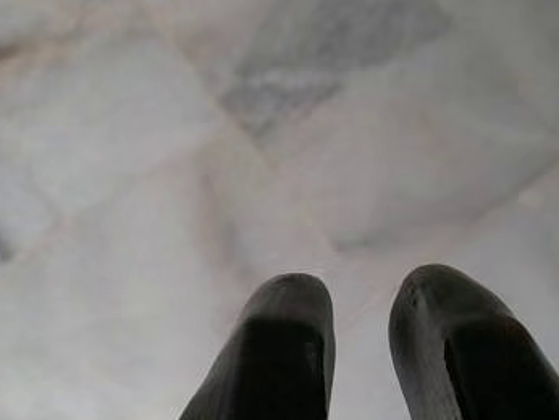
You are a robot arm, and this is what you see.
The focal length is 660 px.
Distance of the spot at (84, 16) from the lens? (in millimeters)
863 mm from the camera.
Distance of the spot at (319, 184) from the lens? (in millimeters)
715 mm from the camera.
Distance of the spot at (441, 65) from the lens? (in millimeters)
704 mm from the camera.
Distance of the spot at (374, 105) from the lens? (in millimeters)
714 mm from the camera.
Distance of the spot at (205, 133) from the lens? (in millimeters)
779 mm from the camera.
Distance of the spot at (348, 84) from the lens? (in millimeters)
730 mm from the camera.
